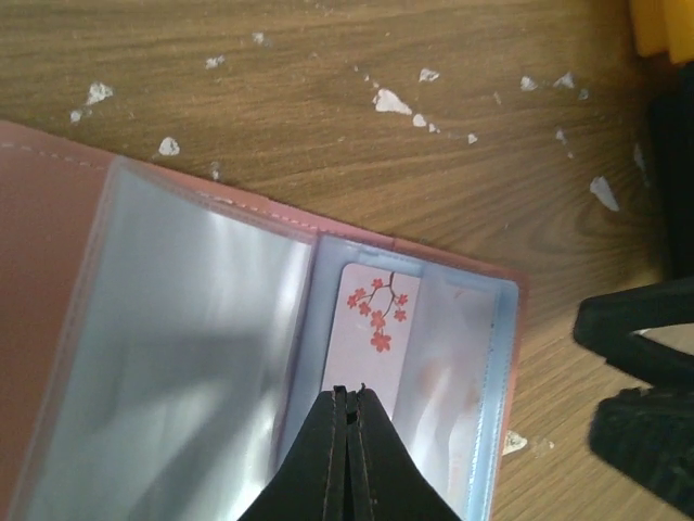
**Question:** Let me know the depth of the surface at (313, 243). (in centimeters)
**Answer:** 12.0

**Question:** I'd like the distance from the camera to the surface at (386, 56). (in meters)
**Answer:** 0.131

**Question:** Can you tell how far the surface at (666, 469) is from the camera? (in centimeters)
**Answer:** 8.5

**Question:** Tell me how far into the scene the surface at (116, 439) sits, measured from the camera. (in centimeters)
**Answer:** 9.7

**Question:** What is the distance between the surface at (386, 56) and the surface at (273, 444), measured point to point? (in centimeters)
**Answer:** 11.9

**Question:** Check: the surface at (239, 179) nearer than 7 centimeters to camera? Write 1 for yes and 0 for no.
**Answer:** 0

